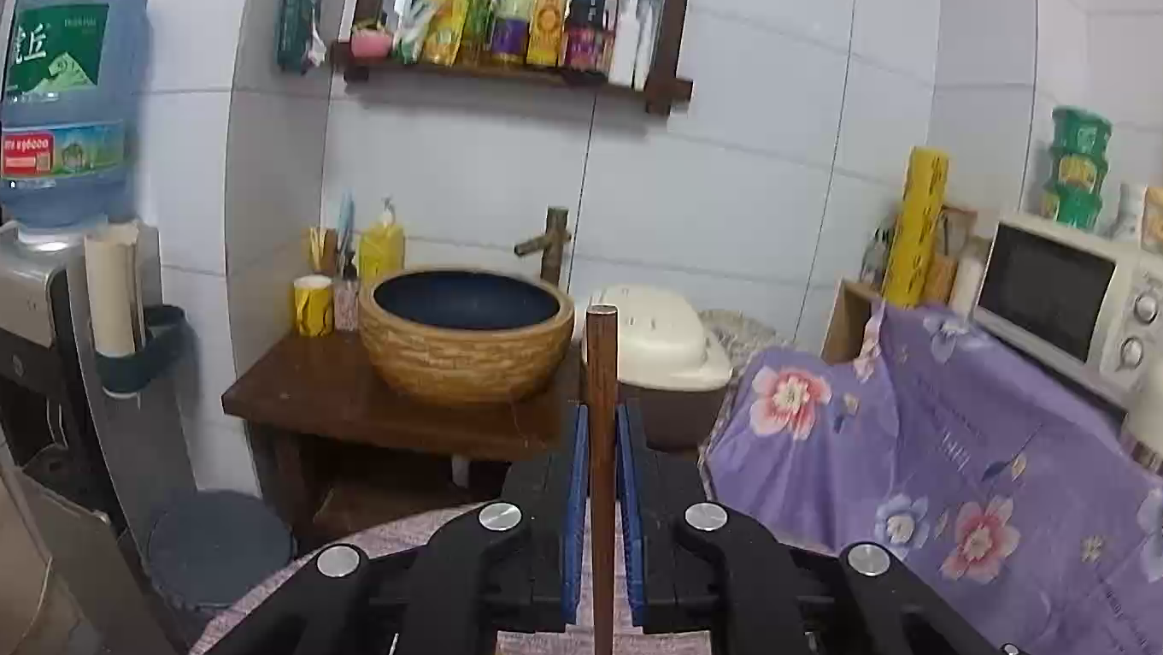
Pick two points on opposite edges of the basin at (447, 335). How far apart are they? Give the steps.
True span ≈ 34.0 cm
Opposite edges: (361, 336), (570, 336)
Apparent span = 570 - 361 = 209 px
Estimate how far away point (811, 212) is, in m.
1.205
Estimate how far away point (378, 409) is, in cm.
76.1
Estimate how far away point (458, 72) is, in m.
0.947
